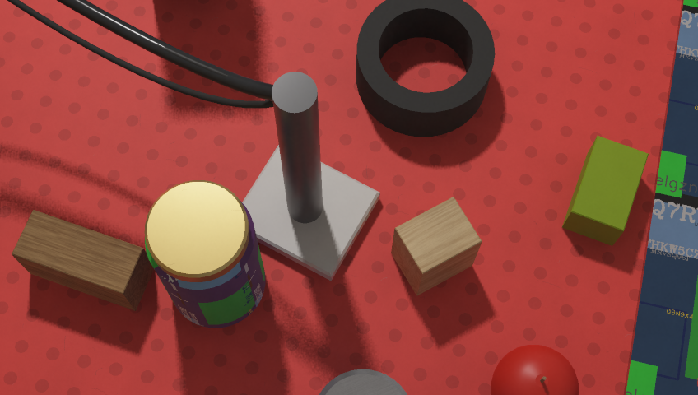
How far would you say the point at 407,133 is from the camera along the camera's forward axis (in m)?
0.873

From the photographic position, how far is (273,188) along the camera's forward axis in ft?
2.765

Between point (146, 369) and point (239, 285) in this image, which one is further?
point (146, 369)

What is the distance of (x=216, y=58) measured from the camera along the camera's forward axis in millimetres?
900

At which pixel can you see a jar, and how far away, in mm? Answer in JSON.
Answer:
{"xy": [206, 253], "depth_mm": 698}

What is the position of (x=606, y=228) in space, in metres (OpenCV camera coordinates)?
(0.198, 0.024, 0.816)

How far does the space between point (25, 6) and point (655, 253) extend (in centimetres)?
127.3

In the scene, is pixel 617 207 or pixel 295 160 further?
pixel 617 207

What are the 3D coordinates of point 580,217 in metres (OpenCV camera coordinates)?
(0.178, 0.016, 0.817)

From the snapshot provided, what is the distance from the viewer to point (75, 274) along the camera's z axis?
30.66 inches

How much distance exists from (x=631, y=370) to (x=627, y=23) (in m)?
0.922

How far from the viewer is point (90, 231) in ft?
2.593

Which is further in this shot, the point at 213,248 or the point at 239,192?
the point at 239,192

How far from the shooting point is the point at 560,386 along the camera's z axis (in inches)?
29.45

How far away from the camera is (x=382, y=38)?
34.07 inches

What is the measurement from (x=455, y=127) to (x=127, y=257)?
0.939 ft

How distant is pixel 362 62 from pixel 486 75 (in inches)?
3.91

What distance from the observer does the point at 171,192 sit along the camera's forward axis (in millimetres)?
712
